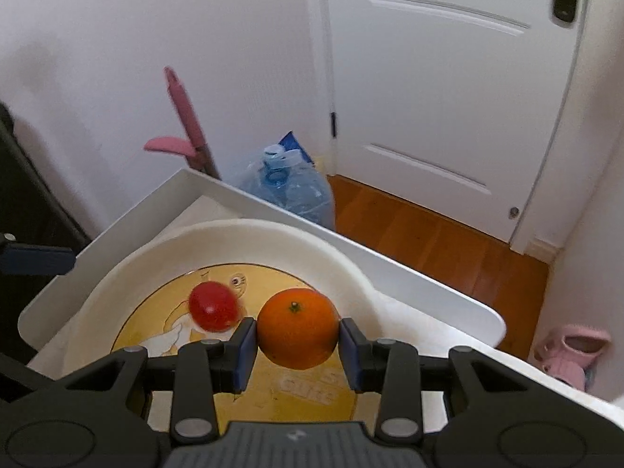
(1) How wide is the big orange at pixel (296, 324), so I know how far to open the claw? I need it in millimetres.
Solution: 31 millimetres
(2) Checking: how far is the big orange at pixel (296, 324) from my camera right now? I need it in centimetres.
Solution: 12.3 centimetres
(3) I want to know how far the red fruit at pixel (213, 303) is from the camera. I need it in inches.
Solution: 8.0 inches
